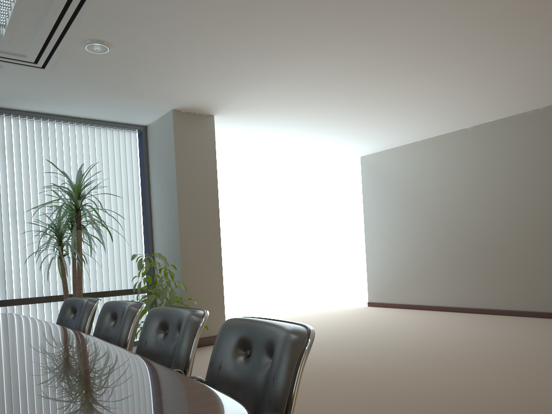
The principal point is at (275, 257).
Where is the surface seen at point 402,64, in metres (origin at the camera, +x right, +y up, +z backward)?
(1.33, 2.01, -4.97)

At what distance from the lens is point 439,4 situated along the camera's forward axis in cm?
377

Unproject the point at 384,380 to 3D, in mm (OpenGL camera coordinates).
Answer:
(928, -1054, -4081)

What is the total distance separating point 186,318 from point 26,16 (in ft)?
9.41

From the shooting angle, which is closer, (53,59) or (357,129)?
(53,59)

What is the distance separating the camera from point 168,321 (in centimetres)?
262

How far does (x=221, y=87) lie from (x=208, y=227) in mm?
1787

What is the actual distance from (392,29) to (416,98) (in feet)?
6.95

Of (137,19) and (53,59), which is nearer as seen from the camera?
(137,19)

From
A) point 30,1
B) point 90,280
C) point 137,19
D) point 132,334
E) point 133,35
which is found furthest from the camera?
point 90,280

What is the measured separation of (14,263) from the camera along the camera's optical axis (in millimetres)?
5742

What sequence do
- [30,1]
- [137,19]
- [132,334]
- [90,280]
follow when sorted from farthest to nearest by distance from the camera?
[90,280], [137,19], [30,1], [132,334]

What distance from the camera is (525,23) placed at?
13.8 ft

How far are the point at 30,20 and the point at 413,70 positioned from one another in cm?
369

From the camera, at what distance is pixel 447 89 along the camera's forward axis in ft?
19.1

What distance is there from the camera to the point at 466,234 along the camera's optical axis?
7864mm

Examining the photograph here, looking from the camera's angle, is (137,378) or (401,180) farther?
(401,180)

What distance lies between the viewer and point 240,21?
12.7ft

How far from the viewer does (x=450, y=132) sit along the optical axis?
800cm

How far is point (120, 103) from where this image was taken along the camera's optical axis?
18.7 feet

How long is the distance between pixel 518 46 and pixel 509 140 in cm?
282

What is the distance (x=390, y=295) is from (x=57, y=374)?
8.14m

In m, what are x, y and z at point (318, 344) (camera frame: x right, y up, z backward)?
(0.52, -1.07, -5.89)
